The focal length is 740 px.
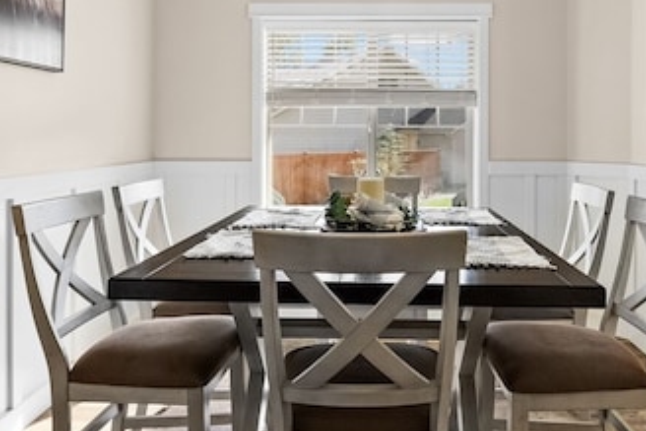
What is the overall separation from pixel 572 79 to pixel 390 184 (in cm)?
154

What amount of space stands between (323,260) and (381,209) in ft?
2.67

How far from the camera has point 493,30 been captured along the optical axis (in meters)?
4.42

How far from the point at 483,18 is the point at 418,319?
236cm

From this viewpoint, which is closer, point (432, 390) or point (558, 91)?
point (432, 390)

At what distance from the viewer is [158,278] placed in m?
1.87

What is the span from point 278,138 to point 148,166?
0.81 m

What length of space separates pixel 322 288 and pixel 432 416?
1.40 ft

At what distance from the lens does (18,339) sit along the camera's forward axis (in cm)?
310

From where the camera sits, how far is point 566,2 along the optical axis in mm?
4356

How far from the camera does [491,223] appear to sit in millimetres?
2891

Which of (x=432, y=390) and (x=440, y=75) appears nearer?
(x=432, y=390)

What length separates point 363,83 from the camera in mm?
4580

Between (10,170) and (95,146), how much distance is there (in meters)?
0.86

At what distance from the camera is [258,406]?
2.24m

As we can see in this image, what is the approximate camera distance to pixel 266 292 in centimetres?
168

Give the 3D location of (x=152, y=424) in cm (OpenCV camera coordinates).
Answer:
(-55, 68, 255)

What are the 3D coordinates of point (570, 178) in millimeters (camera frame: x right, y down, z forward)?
(1525, -231, 4426)

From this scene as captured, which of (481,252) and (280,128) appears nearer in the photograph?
(481,252)

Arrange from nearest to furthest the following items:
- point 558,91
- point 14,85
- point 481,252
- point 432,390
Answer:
point 432,390 < point 481,252 < point 14,85 < point 558,91

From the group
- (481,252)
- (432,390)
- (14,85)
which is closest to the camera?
(432,390)

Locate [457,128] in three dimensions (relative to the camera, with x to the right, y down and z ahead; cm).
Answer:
(86, -55, 461)

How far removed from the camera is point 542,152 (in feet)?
14.7
